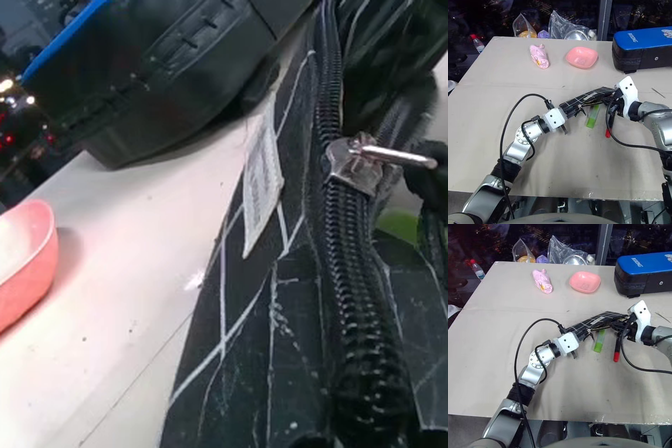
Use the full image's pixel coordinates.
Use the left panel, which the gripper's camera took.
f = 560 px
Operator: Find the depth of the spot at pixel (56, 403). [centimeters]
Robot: The camera is 24.6cm from the spot at pixel (56, 403).
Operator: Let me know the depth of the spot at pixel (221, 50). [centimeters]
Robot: It's about 37.9cm away.
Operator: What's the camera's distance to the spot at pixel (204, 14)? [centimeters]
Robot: The camera is 37.4cm from the spot at pixel (204, 14).
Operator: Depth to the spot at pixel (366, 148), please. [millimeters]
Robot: 91mm, roughly.
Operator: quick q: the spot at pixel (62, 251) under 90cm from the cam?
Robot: yes
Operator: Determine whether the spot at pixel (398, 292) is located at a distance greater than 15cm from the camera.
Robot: no
